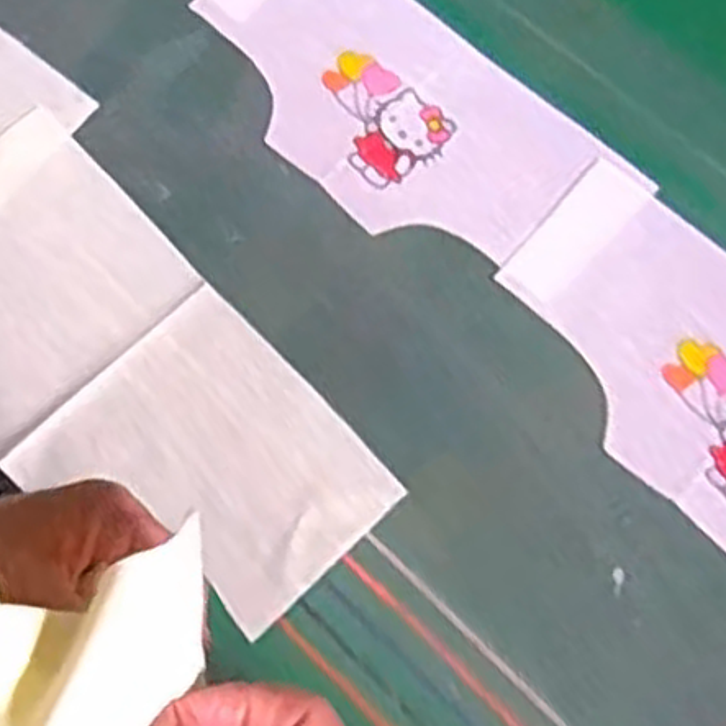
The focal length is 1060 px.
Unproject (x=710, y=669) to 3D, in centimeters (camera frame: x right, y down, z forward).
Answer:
(16.5, 14.7, 58.3)

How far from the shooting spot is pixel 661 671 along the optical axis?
1.893 feet

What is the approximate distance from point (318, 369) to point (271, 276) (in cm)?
6.0

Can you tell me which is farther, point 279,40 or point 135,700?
point 279,40

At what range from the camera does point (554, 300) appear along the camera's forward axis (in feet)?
2.034

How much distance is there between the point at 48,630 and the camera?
1.100 feet

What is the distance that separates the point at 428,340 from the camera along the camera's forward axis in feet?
1.979

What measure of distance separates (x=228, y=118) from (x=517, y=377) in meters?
0.221

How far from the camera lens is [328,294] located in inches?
23.64

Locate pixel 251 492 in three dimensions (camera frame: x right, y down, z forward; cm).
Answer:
(-5.9, 6.6, 56.0)

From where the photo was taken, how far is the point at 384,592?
0.565m

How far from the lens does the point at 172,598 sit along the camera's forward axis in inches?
13.76

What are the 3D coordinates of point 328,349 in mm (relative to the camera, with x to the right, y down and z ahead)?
(-20, -8, 592)

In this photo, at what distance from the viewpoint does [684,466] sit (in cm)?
60.3

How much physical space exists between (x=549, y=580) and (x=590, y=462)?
6.6 centimetres

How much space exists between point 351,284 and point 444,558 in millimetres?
152

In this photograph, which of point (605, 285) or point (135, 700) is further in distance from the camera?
point (605, 285)

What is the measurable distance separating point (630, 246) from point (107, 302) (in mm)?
298

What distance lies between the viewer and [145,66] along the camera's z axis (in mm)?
621

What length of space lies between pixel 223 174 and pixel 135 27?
0.113m
